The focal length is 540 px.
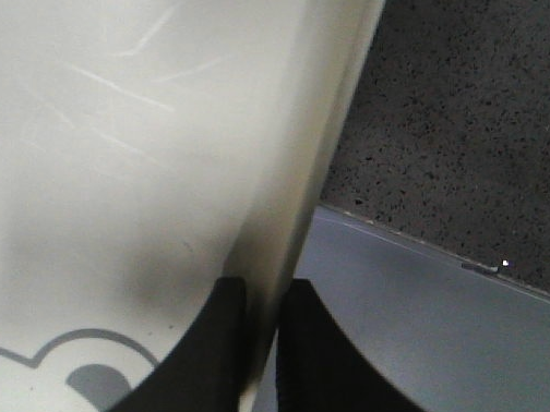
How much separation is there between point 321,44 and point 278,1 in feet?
0.046

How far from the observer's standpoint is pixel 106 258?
144 mm

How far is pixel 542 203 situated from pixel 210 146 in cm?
21.5

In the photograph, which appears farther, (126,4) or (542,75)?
(542,75)

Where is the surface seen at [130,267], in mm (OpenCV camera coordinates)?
(-38, 16, 144)

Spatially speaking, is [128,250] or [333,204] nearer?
[128,250]

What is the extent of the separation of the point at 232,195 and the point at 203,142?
16 millimetres

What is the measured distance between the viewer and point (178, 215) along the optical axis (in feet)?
0.471

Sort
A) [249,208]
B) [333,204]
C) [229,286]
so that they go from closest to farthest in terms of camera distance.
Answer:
[229,286] < [249,208] < [333,204]

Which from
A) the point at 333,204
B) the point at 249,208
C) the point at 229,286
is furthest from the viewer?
the point at 333,204

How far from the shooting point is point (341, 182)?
27.6 centimetres

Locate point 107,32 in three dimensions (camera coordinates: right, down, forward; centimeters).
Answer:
(-4.3, -4.5, 13.8)

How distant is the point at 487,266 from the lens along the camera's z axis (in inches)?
11.22

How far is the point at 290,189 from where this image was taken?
12.6 cm

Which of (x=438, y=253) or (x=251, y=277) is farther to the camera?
(x=438, y=253)

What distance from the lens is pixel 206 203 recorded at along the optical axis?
14.0 centimetres

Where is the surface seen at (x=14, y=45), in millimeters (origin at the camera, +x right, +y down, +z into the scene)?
(-66, -41, 135)

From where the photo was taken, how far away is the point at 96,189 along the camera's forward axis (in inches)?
5.67

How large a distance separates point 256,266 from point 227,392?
53 mm

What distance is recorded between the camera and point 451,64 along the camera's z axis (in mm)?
280

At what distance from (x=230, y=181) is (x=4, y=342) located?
2.76 inches

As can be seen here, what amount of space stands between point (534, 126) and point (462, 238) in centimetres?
6.9

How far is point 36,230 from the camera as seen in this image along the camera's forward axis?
0.461ft
